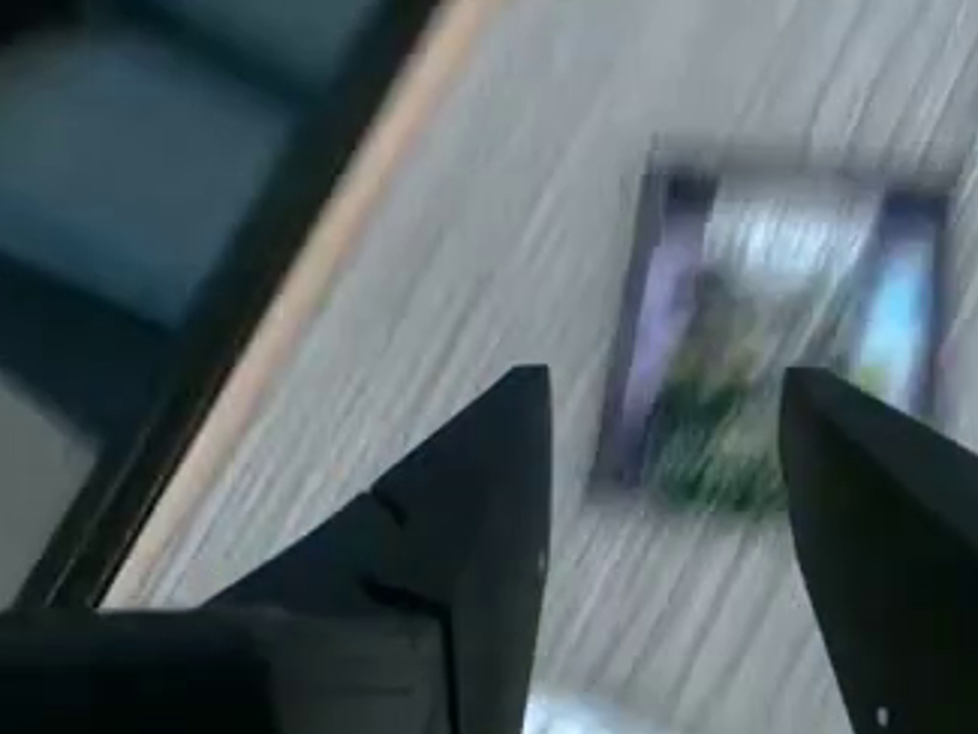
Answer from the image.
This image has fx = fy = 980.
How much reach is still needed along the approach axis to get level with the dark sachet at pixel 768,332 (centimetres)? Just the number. 8.0
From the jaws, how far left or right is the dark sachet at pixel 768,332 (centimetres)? right: 2.5
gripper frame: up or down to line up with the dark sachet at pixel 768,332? down
